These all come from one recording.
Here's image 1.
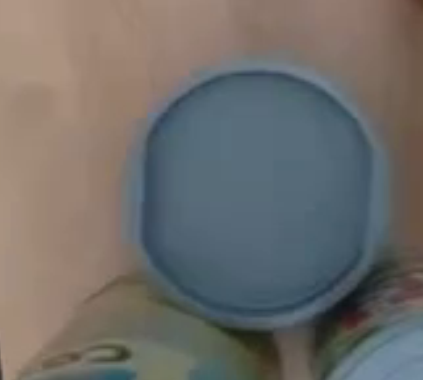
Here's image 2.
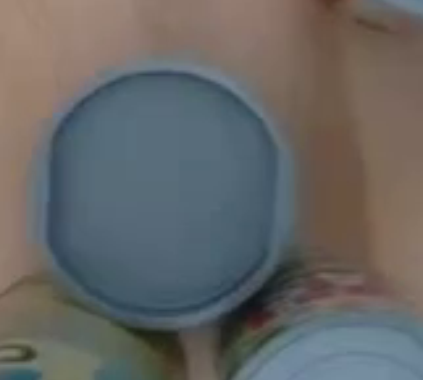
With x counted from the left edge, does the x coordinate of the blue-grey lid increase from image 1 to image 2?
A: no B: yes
A
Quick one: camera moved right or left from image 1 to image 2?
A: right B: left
A
